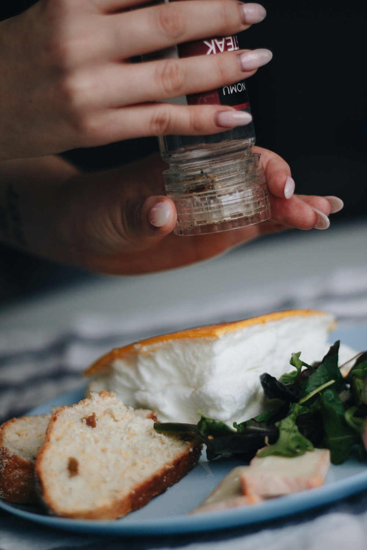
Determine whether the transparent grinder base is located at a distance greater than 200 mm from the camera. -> yes
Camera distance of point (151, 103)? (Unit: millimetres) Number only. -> 387
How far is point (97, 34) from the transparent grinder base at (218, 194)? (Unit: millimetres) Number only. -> 99
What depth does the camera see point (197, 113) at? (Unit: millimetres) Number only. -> 385
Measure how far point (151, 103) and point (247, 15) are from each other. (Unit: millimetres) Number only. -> 60
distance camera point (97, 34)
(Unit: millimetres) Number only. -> 361
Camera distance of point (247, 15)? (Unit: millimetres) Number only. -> 388
